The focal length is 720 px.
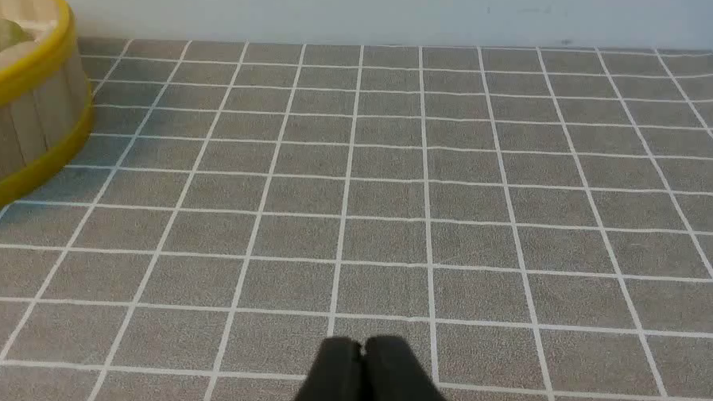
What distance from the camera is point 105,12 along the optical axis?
0.574m

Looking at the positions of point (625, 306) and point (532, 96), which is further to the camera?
point (532, 96)

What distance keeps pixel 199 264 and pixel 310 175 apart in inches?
3.80

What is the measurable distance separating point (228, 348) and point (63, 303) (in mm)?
86

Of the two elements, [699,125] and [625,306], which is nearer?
[625,306]

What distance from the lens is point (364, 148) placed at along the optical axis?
455 mm

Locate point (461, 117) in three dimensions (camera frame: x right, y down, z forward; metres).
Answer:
(0.071, -0.056, 0.488)

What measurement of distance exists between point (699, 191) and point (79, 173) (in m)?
0.363

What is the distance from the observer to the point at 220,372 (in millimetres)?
308

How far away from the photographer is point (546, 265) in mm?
370

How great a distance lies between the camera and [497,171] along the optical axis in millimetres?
437

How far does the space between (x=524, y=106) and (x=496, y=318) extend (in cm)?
20.8

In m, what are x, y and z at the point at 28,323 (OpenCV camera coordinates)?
(-0.151, 0.057, 0.327)

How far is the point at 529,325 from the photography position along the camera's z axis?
13.24 inches

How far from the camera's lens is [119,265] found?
14.22 inches

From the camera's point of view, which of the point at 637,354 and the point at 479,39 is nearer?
the point at 637,354

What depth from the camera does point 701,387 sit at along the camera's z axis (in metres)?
0.311

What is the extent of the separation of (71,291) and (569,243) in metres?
0.254

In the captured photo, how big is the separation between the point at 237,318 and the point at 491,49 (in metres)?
0.338

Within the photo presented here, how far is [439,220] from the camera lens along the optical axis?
39.8 centimetres

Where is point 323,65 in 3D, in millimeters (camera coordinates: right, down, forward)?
(-25, -103, 550)
